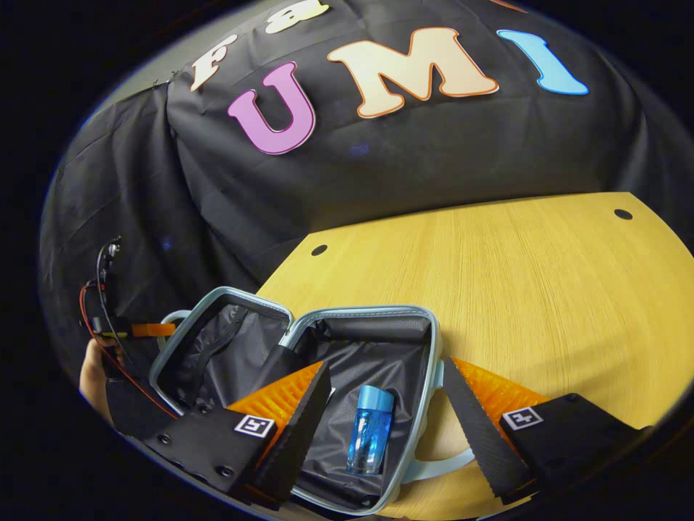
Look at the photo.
- the table @ (535, 289) distance to camera: 28.5 centimetres
- the blue bottle @ (369, 429) camera range: 19.8 centimetres
- the spot at pixel (386, 147) distance from the blue bottle @ (369, 429): 64.9 centimetres
- the spot at pixel (343, 441) depth estimate: 20.9 centimetres
- farther from viewpoint the spot at pixel (494, 351) vs the spot at pixel (426, 393): The spot at pixel (494, 351)
- d(the spot at pixel (494, 351), the table @ (535, 289)): 14.6 centimetres
- the spot at pixel (296, 256) rearward offset from the spot at pixel (340, 134): 20.1 centimetres
